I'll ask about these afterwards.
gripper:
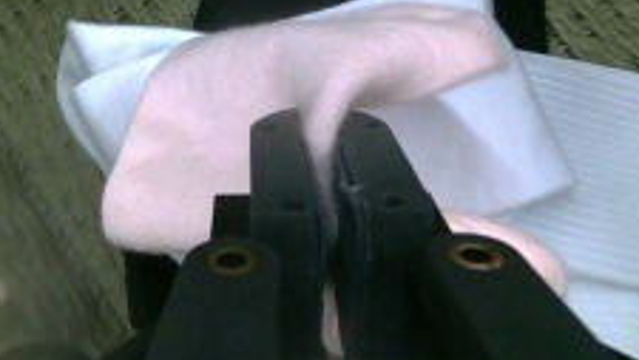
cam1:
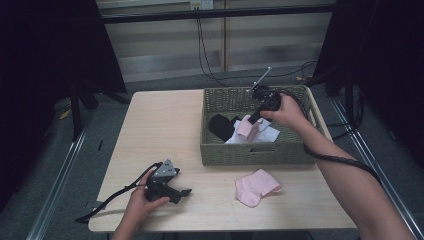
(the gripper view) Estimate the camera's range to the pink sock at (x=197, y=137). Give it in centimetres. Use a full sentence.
The camera is separated from the pink sock at (x=197, y=137) by 14.1 centimeters.
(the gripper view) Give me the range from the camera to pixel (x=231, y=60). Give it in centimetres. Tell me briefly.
The camera's distance to pixel (x=231, y=60) comes out to 14.1 centimeters.
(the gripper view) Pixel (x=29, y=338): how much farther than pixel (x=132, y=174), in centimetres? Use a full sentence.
Subtracting the depth of pixel (x=132, y=174) from that of pixel (x=29, y=338) gives 2.1 centimeters.
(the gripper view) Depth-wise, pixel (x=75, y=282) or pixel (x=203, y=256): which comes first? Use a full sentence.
Of pixel (x=75, y=282) and pixel (x=203, y=256), nearest the camera position is pixel (x=203, y=256).
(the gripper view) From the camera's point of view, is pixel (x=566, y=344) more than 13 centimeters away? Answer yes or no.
no
